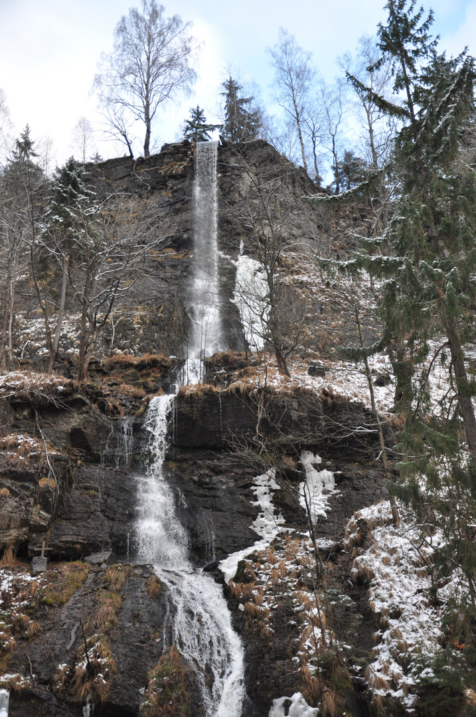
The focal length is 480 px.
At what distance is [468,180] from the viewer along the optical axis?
7.32m

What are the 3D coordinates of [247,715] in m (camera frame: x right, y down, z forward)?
(0.16, 5.65, 7.64)

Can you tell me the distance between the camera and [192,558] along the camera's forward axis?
37.8 feet

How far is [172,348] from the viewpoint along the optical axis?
66.9 ft

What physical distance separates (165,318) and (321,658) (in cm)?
1593

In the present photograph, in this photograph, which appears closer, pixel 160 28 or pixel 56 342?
pixel 56 342

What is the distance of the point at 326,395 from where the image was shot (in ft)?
46.5

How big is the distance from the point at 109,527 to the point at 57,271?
1591 cm

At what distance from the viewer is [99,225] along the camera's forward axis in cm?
2195

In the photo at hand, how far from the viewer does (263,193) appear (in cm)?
2520

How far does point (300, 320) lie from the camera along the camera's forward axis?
1916 cm

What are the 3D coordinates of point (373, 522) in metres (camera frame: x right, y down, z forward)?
(2.92, 3.55, 10.41)

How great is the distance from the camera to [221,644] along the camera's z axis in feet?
29.2

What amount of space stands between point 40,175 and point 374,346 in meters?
23.2

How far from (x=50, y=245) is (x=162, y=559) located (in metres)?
16.8

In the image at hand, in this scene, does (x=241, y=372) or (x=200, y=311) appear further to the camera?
(x=200, y=311)

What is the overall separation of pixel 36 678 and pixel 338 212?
1015 inches

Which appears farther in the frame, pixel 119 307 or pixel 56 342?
pixel 119 307

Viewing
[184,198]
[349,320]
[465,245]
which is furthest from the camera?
[184,198]

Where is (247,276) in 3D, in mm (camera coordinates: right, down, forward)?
(440, -3884, 22844)

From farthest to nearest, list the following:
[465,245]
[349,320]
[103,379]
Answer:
[349,320] > [103,379] > [465,245]

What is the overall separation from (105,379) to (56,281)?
9187 mm

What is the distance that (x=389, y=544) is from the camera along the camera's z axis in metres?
9.57
